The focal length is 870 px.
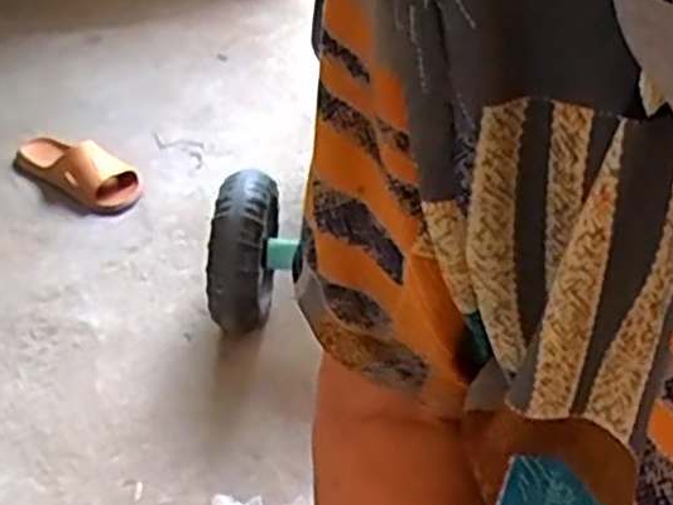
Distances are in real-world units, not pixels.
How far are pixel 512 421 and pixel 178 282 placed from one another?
942mm

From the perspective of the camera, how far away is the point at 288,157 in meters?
1.492

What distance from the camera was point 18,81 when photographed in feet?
5.577

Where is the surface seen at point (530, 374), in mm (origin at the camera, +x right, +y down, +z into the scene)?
(53, 33, 235)

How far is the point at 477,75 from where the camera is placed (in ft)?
0.686

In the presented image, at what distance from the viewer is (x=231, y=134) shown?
4.996 feet

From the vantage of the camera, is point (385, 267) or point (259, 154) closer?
point (385, 267)

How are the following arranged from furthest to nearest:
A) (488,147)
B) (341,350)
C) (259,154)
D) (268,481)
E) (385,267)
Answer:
(259,154)
(268,481)
(341,350)
(385,267)
(488,147)

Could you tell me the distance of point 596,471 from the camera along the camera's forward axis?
0.806ft

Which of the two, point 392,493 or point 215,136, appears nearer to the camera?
point 392,493

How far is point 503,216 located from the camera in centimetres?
22.9

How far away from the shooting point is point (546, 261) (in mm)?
237

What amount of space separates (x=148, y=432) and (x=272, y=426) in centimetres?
13.5

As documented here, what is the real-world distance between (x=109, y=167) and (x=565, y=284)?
123.7cm

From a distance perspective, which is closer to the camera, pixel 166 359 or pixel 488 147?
pixel 488 147

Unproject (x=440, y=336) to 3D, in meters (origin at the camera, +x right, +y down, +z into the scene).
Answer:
(0.034, 0.027, 0.283)

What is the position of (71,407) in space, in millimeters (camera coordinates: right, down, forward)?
(-297, 173, 988)

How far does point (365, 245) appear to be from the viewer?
0.289 m

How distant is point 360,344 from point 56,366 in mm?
814

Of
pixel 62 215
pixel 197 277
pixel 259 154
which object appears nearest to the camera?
pixel 197 277

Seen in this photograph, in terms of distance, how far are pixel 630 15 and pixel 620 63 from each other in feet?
0.058

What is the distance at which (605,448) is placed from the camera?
0.794 ft

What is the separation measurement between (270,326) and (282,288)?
0.176 ft
